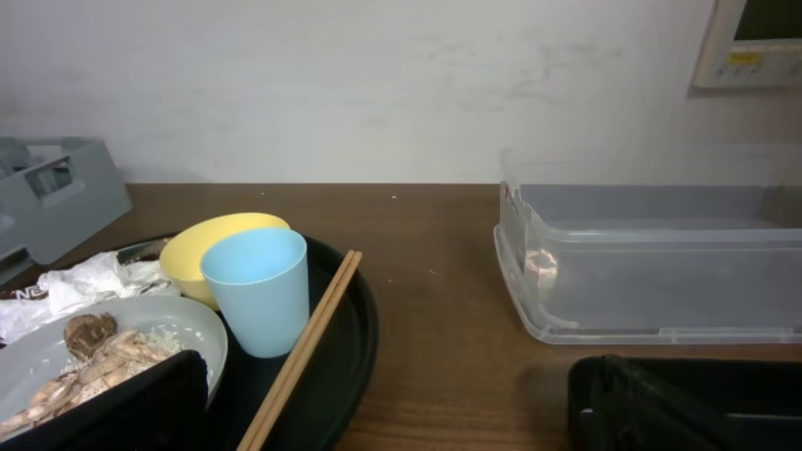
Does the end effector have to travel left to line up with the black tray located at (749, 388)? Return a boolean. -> false
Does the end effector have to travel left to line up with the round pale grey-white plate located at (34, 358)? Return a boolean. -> true
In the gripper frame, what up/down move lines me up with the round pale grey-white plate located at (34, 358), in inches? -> The up/down offset of the round pale grey-white plate located at (34, 358) from the tool axis, in gripper coordinates, is 6.3 inches down.
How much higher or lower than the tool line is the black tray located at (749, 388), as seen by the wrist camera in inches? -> On the wrist cam picture, the black tray located at (749, 388) is away from where the fingers aim, vertically, by 5.1 inches down.
